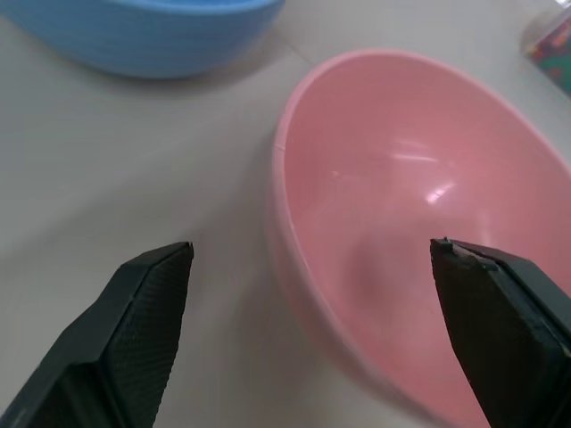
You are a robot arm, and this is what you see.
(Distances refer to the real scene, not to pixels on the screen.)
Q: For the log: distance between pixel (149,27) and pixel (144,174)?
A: 5.3 centimeters
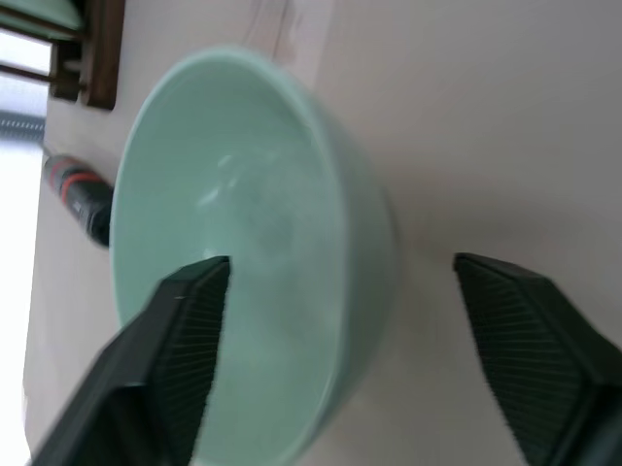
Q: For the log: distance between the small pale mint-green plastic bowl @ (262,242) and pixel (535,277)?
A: 11.6 centimeters
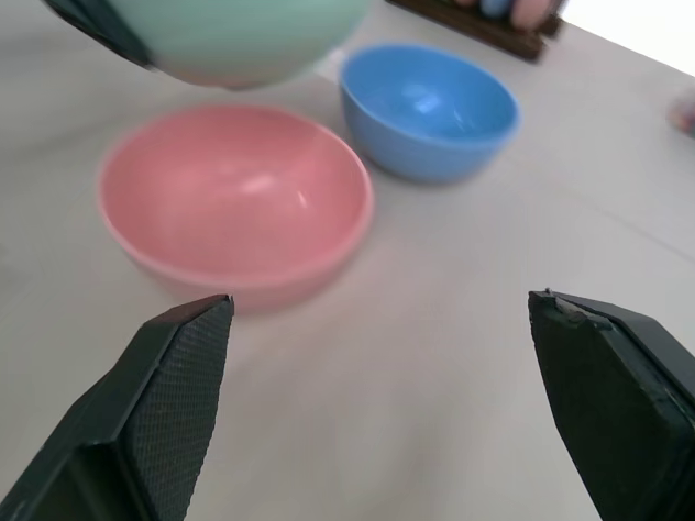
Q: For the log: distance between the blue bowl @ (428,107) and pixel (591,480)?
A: 33.1 centimeters
